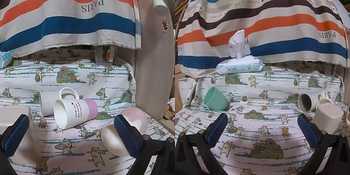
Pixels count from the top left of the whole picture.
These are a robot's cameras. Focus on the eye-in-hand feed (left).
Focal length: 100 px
- Given the square cream plastic cup at (12, 119) and pixel (110, 83), return the one farther from the camera.
= pixel (110, 83)
- Please tell me the depth of pixel (83, 27) as seen from the camera. Use millimeters. Just the number.
= 352
- Pixel (3, 59) is how far from the camera, in millimeters? Just the number.
= 285
- I need the depth offset of pixel (43, 113) relative to pixel (83, 153), please. Use millimeters. Just the number.
= 91
- Which has the larger depth value, pixel (110, 99) or pixel (44, 133)?
= pixel (110, 99)
